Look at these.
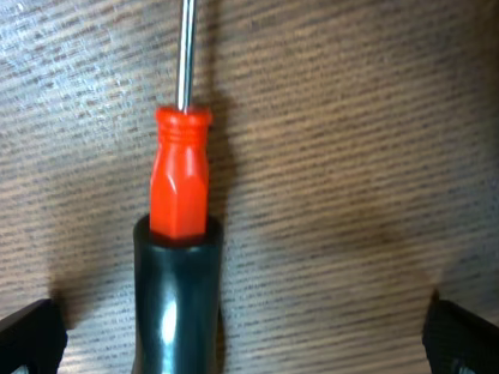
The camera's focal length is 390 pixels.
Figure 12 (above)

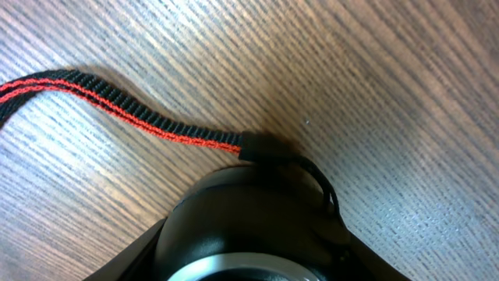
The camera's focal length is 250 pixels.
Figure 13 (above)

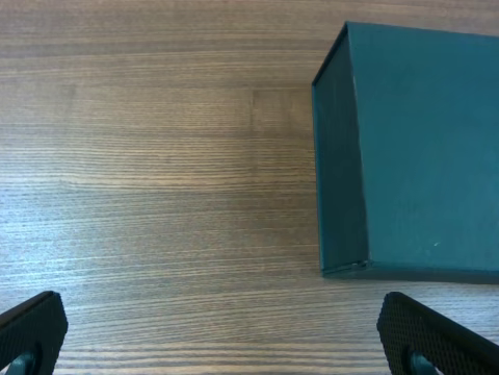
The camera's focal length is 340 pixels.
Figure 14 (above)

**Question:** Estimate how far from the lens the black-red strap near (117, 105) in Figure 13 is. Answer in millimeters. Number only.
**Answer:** 80

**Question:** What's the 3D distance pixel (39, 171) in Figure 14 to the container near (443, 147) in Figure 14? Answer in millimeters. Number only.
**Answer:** 304

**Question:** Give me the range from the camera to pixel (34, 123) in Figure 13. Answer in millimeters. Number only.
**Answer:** 84

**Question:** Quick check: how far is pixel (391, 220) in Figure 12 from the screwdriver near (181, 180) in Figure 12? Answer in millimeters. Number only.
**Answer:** 49

